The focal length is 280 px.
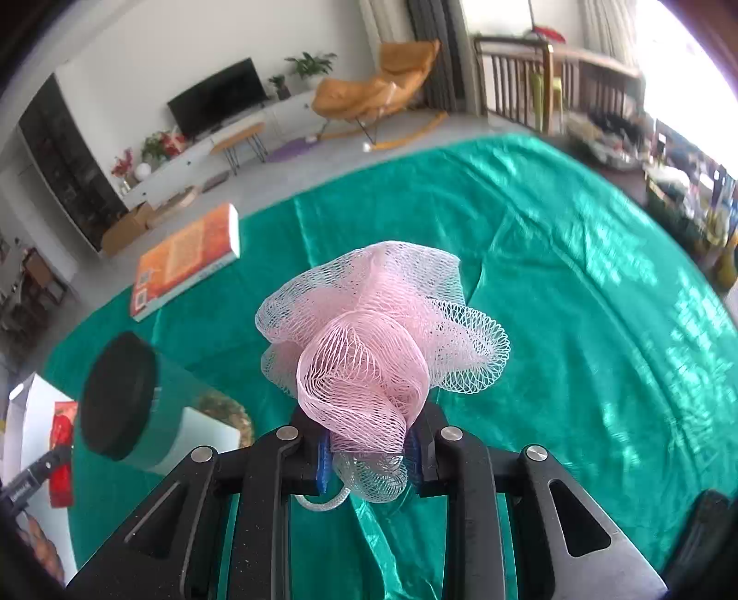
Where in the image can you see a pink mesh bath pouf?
(373, 333)

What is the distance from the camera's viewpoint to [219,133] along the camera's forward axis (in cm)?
190.4

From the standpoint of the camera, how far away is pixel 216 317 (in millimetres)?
292

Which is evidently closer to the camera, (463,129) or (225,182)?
(463,129)

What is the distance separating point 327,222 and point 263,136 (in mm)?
2368

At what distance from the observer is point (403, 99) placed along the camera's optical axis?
1400 mm

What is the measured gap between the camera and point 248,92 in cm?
182.4

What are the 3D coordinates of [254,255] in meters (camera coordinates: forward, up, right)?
(0.343, 0.065, -0.143)

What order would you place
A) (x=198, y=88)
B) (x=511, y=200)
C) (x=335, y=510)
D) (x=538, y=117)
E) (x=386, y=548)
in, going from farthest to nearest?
(x=198, y=88) > (x=538, y=117) > (x=511, y=200) > (x=335, y=510) > (x=386, y=548)

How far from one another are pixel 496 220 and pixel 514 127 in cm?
192.0

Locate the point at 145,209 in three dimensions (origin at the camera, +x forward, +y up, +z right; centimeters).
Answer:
(202.2, 93.1, -211.6)

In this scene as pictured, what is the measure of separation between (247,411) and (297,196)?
12.68 inches

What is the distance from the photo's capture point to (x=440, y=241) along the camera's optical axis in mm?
282

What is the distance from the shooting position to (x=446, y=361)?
111 mm

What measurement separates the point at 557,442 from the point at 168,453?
0.250m

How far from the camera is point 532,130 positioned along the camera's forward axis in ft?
4.504

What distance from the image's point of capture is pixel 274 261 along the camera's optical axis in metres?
0.324

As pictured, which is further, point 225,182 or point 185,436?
point 225,182
